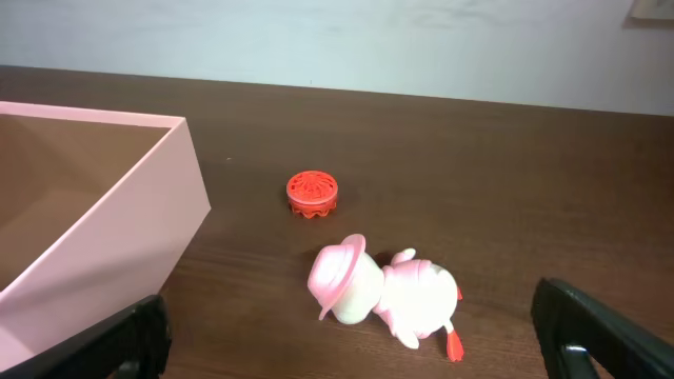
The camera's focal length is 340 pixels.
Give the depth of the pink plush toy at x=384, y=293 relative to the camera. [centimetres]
Close to 23.8 centimetres.

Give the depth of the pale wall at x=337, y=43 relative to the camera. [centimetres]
Close to 55.5 centimetres.

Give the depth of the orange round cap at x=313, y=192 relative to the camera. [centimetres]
Close to 34.0 centimetres.

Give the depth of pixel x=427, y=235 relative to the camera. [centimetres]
Close to 32.6 centimetres.

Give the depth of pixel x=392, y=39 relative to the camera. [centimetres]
Close to 53.9 centimetres.

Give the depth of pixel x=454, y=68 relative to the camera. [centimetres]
Close to 55.2 centimetres.

